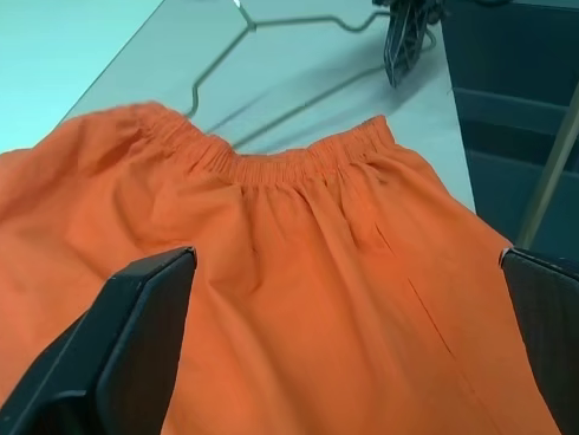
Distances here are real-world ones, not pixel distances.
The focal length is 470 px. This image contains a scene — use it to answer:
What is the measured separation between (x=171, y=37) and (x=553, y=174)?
663mm

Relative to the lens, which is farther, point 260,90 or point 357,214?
point 260,90

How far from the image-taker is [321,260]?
0.284 metres

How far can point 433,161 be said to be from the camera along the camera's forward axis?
368 millimetres

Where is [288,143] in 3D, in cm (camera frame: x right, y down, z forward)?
(-0.1, -6.3, 39.8)

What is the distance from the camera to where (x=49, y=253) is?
0.289m

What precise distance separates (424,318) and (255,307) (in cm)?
9.2

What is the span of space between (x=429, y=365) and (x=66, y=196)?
0.792 feet

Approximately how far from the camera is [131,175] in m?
0.329

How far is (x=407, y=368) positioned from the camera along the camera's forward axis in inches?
8.83

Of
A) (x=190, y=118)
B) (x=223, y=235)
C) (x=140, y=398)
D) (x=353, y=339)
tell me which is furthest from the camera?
(x=190, y=118)

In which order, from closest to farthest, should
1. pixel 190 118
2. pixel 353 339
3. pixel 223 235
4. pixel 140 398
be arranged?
pixel 140 398, pixel 353 339, pixel 223 235, pixel 190 118

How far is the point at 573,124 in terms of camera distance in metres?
0.740

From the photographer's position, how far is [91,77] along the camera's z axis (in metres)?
0.510

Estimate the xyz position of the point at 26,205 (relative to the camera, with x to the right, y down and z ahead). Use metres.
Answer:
(-0.173, -0.008, 0.308)

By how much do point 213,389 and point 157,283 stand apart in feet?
0.527

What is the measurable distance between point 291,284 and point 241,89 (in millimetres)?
264

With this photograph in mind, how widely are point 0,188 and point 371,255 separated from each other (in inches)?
9.91

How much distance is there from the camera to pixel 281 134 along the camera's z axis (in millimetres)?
408

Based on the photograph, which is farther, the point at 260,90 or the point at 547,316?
the point at 260,90

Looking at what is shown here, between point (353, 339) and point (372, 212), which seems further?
point (372, 212)

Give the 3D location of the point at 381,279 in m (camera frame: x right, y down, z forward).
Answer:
(0.053, 0.036, 0.266)

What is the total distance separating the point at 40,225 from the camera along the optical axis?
0.299 metres
